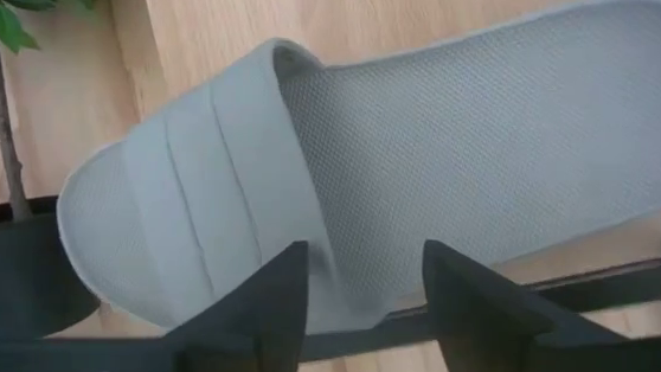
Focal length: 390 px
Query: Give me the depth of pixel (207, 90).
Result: 128 mm
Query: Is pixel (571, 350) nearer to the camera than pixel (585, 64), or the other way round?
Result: Pixel (571, 350)
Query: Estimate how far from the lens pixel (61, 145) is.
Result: 391 mm
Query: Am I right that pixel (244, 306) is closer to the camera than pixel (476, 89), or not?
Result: Yes
